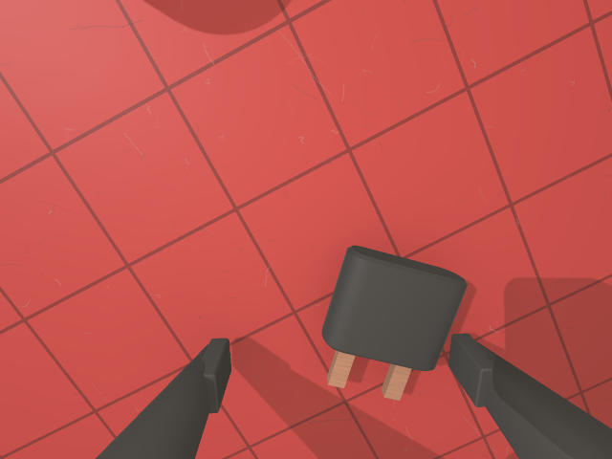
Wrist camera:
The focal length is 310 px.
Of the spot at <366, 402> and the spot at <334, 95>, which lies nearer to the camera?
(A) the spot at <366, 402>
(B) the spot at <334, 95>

(B) the spot at <334, 95>

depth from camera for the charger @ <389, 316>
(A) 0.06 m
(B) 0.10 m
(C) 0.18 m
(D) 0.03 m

(B) 0.10 m

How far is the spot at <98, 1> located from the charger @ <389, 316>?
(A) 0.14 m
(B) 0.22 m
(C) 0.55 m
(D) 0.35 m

(A) 0.14 m

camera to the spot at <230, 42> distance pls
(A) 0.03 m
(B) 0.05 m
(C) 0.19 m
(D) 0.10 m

(D) 0.10 m

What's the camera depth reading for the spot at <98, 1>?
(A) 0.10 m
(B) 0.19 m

(A) 0.10 m

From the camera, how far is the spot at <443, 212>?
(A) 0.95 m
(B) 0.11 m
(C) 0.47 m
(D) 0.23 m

(B) 0.11 m

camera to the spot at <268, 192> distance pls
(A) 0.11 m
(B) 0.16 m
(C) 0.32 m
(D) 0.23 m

(A) 0.11 m

